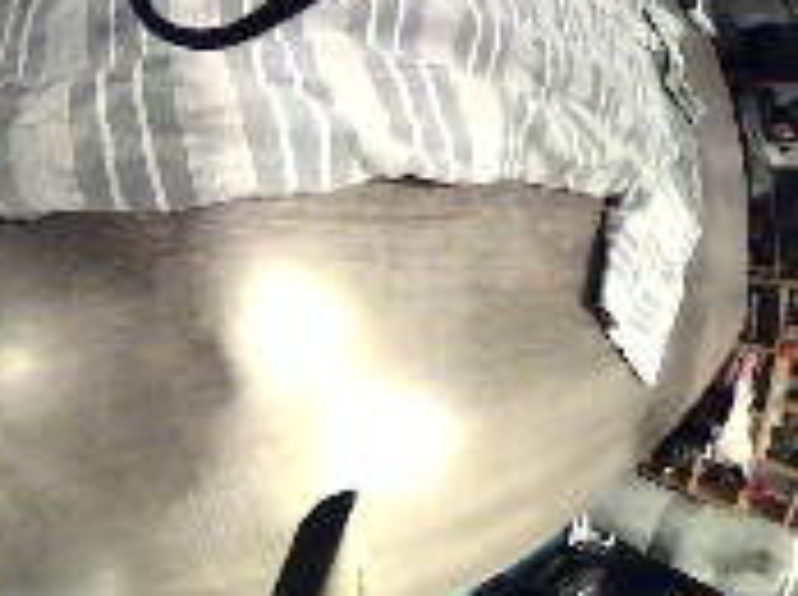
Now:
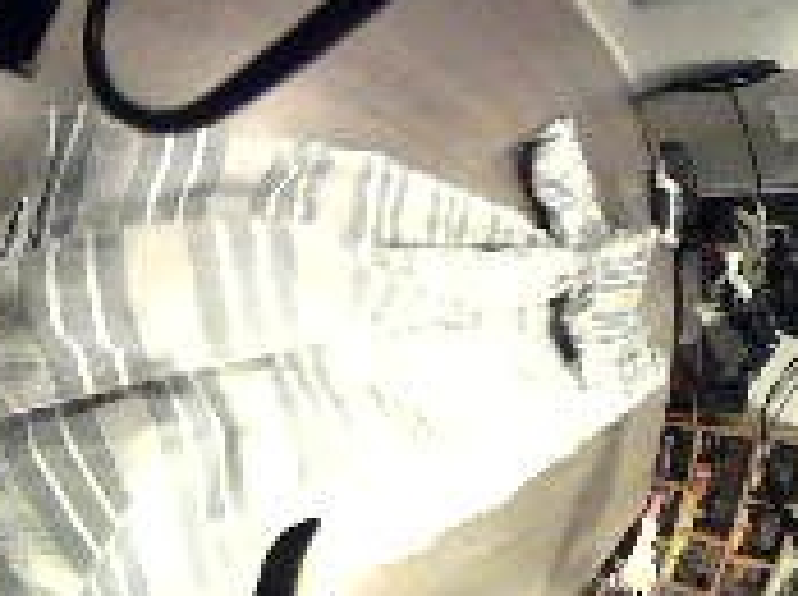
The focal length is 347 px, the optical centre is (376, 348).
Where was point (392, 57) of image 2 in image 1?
out of view
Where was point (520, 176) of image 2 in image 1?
out of view
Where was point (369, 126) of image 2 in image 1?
out of view
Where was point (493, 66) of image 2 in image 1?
out of view
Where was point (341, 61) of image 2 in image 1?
out of view
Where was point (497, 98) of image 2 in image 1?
out of view
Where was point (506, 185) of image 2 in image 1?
out of view
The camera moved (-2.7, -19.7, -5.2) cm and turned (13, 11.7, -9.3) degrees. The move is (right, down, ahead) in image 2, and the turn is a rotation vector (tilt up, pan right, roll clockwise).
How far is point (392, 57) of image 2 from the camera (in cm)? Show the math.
In image 1: out of view, so can't triangulate
Depth by eye ≈ 19.8 cm
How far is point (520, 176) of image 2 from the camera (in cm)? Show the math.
In image 1: out of view, so can't triangulate
Depth by eye ≈ 28.7 cm
